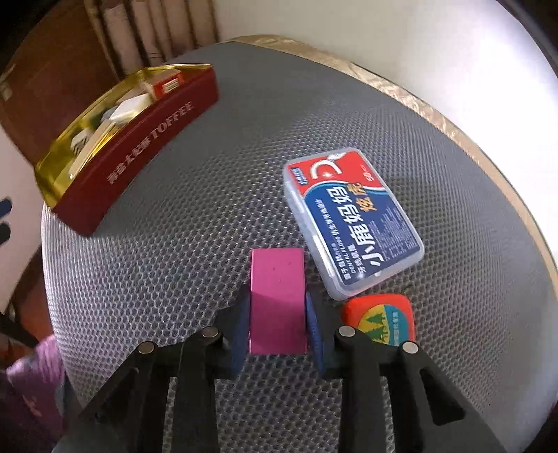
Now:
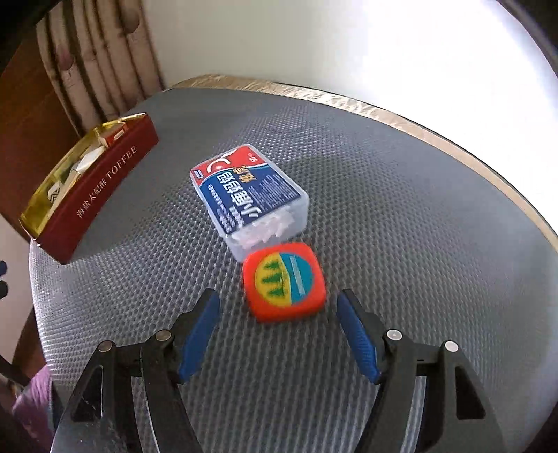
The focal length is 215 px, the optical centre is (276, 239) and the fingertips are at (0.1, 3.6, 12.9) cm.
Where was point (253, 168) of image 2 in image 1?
[371, 191]
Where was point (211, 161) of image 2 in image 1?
[314, 160]
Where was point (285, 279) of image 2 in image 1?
[385, 337]
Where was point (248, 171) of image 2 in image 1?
[366, 194]
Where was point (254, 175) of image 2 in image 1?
[373, 202]
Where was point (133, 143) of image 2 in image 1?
[189, 98]
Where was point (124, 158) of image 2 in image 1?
[176, 115]
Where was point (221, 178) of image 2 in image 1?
[333, 194]
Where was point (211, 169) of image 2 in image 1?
[318, 175]
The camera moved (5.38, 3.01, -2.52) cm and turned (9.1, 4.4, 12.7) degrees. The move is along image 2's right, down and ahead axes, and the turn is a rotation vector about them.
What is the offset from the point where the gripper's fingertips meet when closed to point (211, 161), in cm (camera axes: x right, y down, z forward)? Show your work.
In image 1: (314, 160)
Lens distortion: too large to triangulate
Depth ≈ 14.7 cm
Right of the camera ≈ -4.9 cm
Down from the camera ≈ -5.8 cm
From the fingertips = (right, down, depth) - fingertips = (-4.9, -5.8, 14.7) - (0.1, 3.6, 12.9) = (-5.0, -9.4, 1.8) cm
Would closing now pinch that exact spot? no
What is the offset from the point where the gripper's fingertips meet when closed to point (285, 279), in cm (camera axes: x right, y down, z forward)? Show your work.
In image 1: (385, 337)
Lens distortion: too large to triangulate
Depth ≈ 11.1 cm
Right of the camera = (x - centre x) · depth / focal length = (285 - 276) · 11.1 / 215 = 0.5 cm
Down from the camera = (y - centre y) · depth / focal length = (279 - 239) · 11.1 / 215 = 2.1 cm
From the fingertips = (right, down, depth) - fingertips = (0.5, 2.1, 11.1) - (0.1, 3.6, 12.9) = (0.4, -1.5, -1.8) cm
Would closing now pinch that exact spot? no
